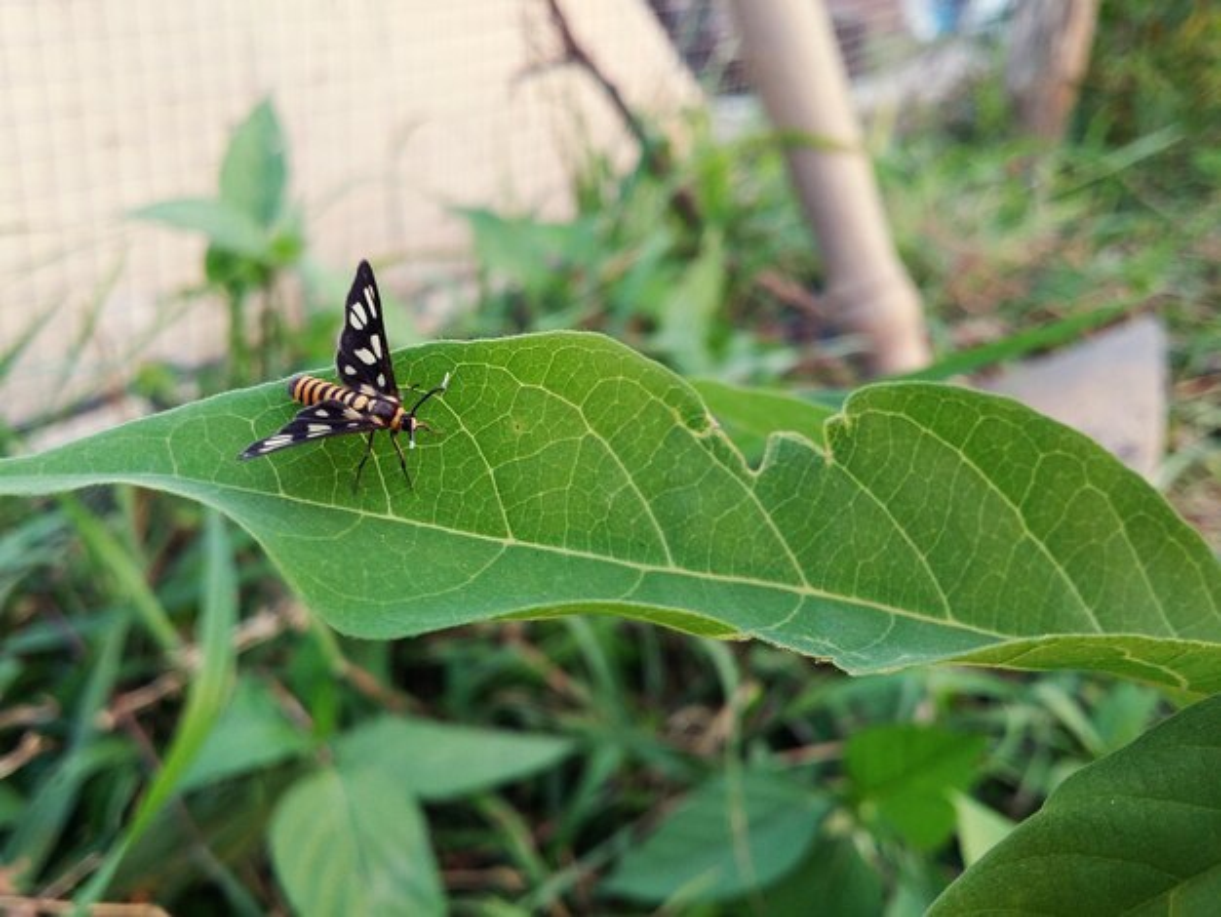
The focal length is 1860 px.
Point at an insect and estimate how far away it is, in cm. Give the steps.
Position in the image: (355, 387)
Endpoints: (352, 486), (371, 268)
Apparent size = sqrt((371 - 352)**2 + (486 - 268)**2) = 219 px
Real size ~ 2.7 cm
Distance from the camera = focal length * real size / apparent size = 1860 * 2.7 / 219 = 22.9 cm
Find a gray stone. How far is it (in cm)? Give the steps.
Position in the image: (1102, 391)
Endpoints: (978, 383), (1165, 404)
Apparent size = sqrt((1165 - 978)**2 + (404 - 383)**2) = 188 px
Real size ~ 6.3 cm
Distance from the camera = focal length * real size / apparent size = 1860 * 6.3 / 188 = 62.3 cm
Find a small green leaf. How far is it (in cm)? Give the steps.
Position in the image: (447, 756)
Endpoints: (336, 750), (562, 757)
Apparent size = sqrt((562 - 336)**2 + (757 - 750)**2) = 226 px
Real size ~ 4.7 cm
Distance from the camera = focal length * real size / apparent size = 1860 * 4.7 / 226 = 38.7 cm
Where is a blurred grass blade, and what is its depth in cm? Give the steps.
Position in the image: (197, 695)
Endpoints: (92, 902), (221, 519)
Apparent size = sqrt((221 - 92)**2 + (902 - 519)**2) = 404 px
Real size ~ 7.5 cm
Distance from the camera = focal length * real size / apparent size = 1860 * 7.5 / 404 = 34.5 cm
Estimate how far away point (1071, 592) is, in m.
0.214
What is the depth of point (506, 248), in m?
0.542
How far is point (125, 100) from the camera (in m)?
0.722
